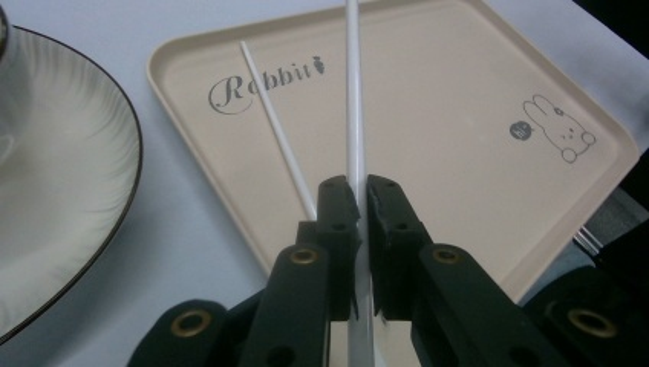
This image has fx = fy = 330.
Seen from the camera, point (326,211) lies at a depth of 8.9 cm.
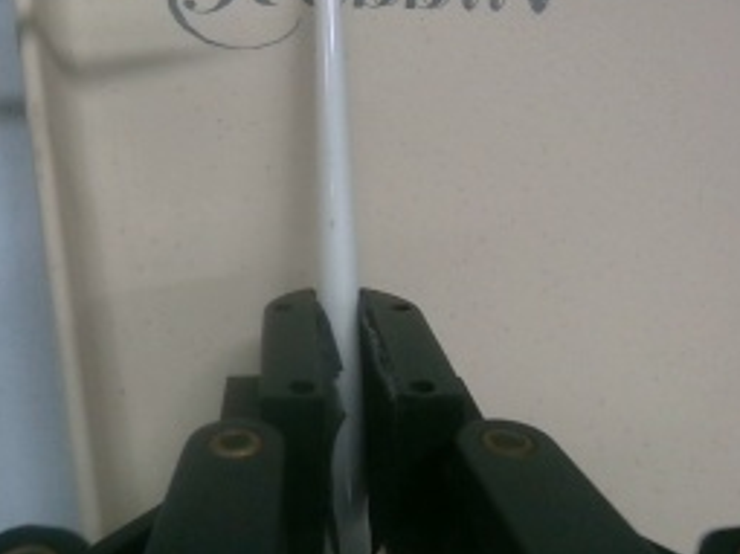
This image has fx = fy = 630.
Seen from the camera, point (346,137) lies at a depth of 13.0 cm.
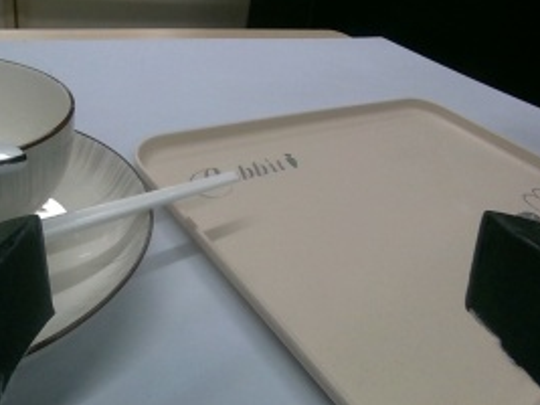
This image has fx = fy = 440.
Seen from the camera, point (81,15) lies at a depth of 153.2 cm.
